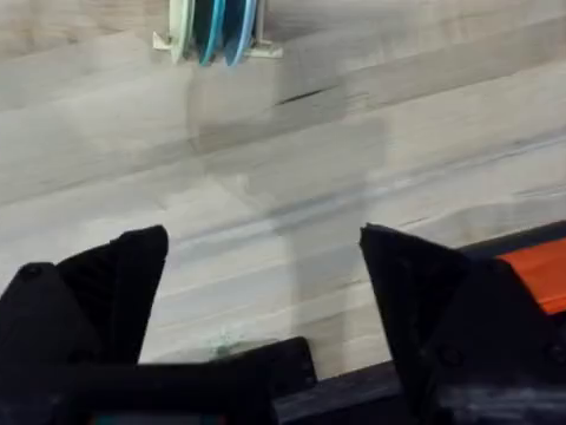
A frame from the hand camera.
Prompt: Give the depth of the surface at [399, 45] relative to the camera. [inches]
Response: Roughly 18.1 inches.

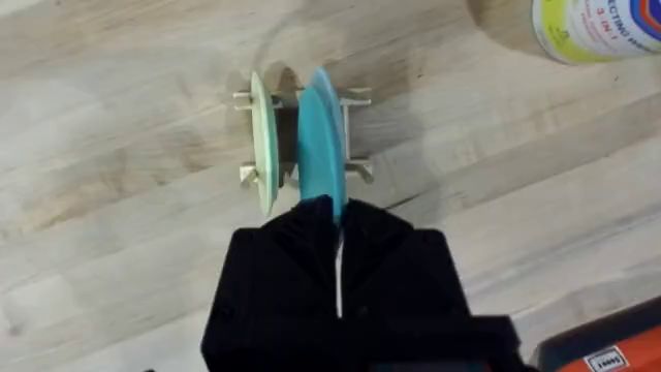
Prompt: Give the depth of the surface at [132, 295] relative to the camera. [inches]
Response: Roughly 15.2 inches.

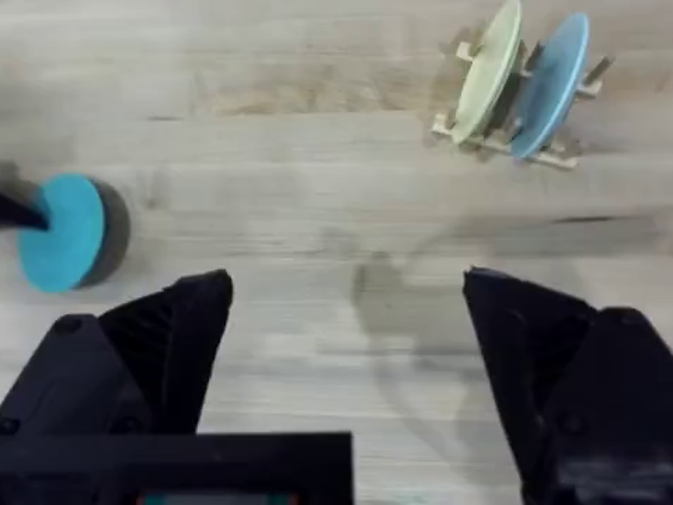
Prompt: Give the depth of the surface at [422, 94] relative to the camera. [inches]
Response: Roughly 18.5 inches.

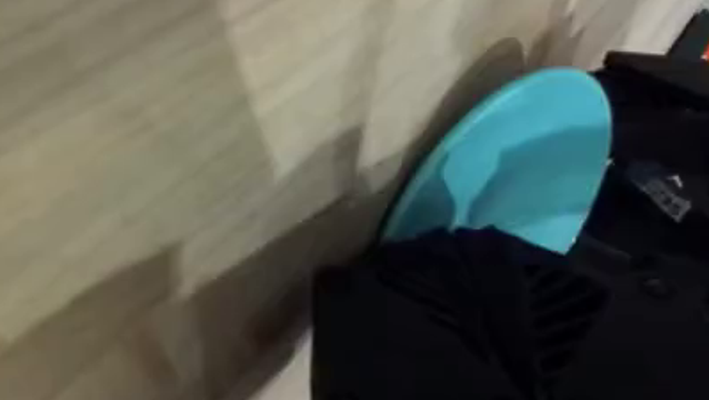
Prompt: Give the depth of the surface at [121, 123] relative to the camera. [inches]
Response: Roughly 3.2 inches.

